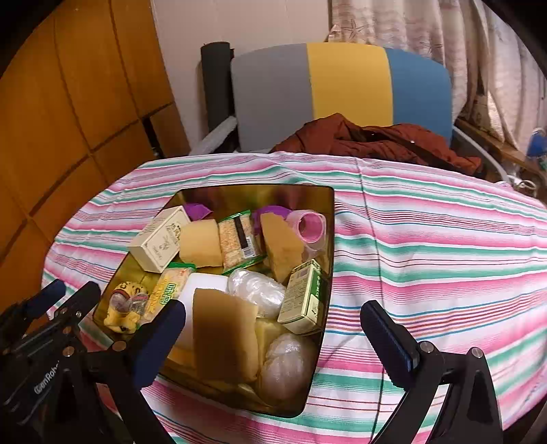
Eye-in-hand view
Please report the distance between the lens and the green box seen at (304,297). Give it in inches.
Around 6.9 in
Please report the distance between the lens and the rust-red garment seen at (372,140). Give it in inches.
Around 20.6 in
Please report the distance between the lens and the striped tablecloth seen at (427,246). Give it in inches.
Around 9.5 in
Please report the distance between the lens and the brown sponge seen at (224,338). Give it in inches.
Around 5.7 in
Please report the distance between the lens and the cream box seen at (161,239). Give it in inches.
Around 10.2 in
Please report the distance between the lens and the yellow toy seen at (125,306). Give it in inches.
Around 7.9 in
